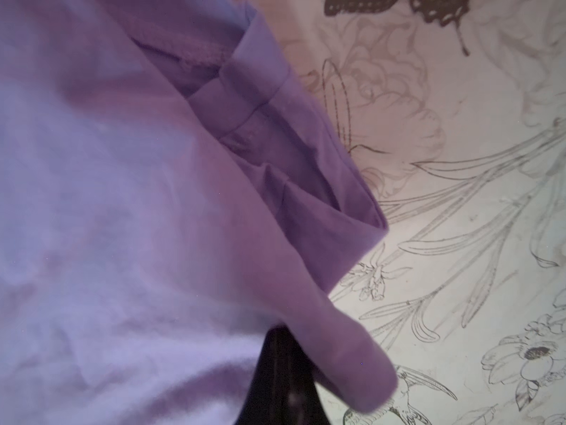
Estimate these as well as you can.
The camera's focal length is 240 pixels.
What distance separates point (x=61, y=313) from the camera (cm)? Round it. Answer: 9 cm.
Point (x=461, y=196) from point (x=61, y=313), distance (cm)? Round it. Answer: 19 cm.
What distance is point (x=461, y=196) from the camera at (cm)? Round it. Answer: 13 cm.
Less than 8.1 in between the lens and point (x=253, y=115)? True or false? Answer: True.
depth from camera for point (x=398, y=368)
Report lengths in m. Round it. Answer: 0.19 m.
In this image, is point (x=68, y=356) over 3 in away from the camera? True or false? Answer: True.
